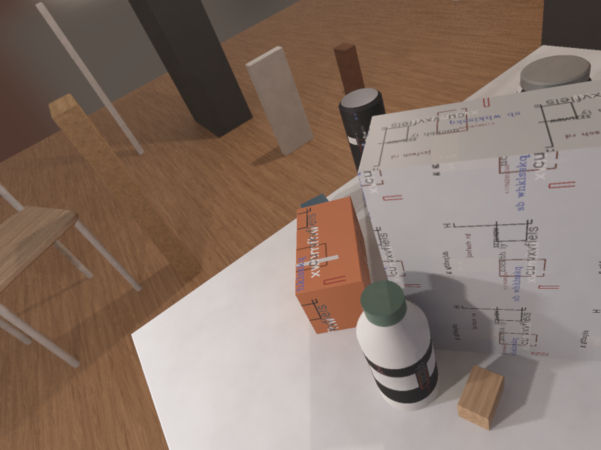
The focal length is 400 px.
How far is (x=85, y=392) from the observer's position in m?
1.461

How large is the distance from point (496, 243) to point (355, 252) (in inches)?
5.87

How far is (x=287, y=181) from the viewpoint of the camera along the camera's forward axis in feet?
6.708

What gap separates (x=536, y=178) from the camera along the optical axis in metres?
0.213

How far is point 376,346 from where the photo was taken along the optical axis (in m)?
0.280

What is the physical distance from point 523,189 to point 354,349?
231mm

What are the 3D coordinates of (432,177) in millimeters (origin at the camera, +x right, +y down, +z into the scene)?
(76, -28, 230)

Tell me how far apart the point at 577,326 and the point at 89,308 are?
1938mm

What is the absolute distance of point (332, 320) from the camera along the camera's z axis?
0.397 meters

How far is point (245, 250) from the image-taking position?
1751 millimetres

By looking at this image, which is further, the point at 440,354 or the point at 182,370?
the point at 182,370

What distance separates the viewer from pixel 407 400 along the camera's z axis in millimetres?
318

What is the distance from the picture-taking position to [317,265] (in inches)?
15.20

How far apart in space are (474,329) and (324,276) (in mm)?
135

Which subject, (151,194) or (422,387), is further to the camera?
(151,194)

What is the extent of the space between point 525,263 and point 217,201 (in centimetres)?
195.9

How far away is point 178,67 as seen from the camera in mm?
2459

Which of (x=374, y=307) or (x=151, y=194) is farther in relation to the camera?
(x=151, y=194)

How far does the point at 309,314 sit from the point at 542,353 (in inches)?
7.90

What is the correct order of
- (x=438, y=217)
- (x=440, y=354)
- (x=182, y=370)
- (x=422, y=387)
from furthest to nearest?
(x=182, y=370)
(x=440, y=354)
(x=422, y=387)
(x=438, y=217)

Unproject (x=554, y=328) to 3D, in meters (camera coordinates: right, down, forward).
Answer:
(0.191, 0.078, 0.298)

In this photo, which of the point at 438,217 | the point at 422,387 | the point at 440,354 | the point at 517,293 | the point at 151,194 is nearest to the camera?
the point at 438,217

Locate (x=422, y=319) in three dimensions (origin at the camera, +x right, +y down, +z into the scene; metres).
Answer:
(0.088, 0.068, 0.286)
